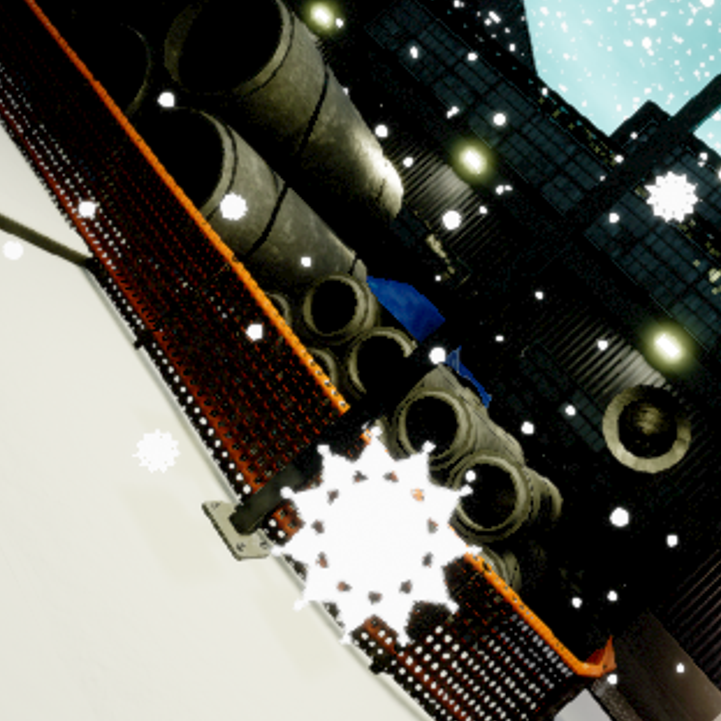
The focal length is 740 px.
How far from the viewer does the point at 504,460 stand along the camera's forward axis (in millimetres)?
9252

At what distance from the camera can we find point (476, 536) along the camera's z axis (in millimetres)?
9208

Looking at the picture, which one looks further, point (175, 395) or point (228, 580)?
point (175, 395)

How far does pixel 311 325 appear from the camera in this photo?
10.5m

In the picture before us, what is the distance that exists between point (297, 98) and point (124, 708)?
8.39 meters

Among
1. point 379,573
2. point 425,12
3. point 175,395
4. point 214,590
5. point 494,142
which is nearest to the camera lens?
point 379,573

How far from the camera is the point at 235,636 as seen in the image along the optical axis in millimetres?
5190

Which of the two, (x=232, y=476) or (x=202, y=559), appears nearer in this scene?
(x=202, y=559)

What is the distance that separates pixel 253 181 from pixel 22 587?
6.97 m

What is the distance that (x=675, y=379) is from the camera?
14020 mm

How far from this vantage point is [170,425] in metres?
6.80

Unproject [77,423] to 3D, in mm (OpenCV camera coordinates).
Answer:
(-1893, 378, 5497)

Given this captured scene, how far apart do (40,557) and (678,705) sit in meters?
14.3

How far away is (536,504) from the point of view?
9.75 m

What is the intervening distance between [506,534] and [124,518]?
526 cm

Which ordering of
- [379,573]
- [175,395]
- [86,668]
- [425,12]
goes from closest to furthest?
[379,573], [86,668], [175,395], [425,12]

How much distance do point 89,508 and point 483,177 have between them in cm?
1313

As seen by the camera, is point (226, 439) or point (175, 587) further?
point (226, 439)

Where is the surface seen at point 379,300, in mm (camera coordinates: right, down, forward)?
(298, -885, 10377)

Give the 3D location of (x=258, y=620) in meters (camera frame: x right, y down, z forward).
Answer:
(-0.66, 1.74, 5.58)

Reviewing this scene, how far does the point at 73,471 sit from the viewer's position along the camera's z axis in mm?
5021

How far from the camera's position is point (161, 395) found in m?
7.12

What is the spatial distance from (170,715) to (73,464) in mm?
1660
